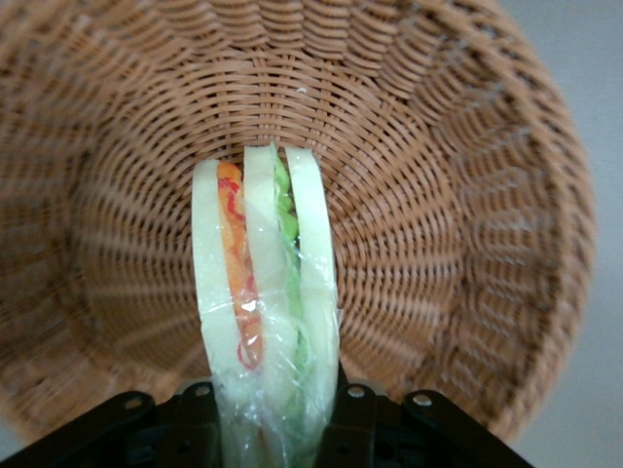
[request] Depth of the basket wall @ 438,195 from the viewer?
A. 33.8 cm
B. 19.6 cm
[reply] B.
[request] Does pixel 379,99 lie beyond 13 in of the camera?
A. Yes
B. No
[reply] B.
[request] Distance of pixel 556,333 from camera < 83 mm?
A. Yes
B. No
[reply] B.
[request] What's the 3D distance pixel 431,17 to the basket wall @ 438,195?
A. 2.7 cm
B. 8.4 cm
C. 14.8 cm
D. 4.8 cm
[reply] B.
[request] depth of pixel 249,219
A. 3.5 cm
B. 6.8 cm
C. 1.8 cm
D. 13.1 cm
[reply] D.
